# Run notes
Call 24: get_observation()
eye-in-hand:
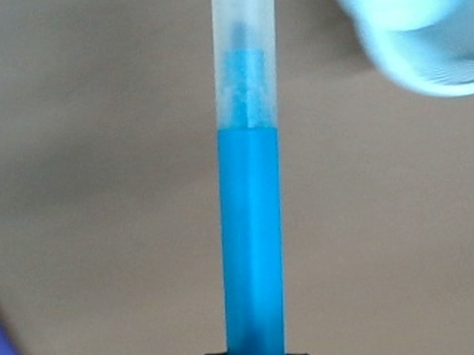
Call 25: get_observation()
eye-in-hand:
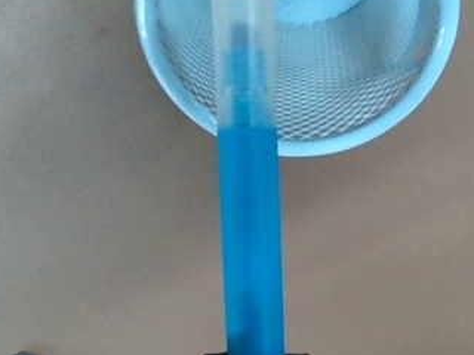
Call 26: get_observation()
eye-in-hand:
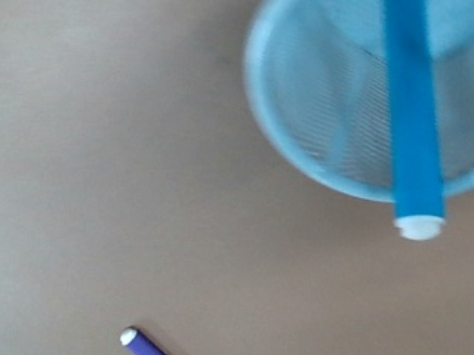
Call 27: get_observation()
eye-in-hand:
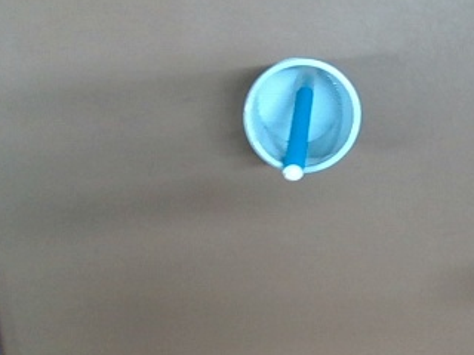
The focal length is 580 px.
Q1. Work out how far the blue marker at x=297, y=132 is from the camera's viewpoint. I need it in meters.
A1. 0.462 m

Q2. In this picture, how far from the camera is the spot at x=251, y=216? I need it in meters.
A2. 0.570 m

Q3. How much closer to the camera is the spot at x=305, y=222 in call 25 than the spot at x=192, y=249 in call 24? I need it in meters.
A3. 0.069 m

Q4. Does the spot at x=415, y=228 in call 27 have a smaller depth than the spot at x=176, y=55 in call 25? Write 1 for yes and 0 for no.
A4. 0

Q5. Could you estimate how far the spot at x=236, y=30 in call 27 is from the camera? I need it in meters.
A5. 0.530 m

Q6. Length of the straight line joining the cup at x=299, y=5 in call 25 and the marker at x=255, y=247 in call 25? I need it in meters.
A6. 0.148 m

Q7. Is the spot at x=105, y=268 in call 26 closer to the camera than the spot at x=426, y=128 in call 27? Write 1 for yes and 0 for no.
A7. 1

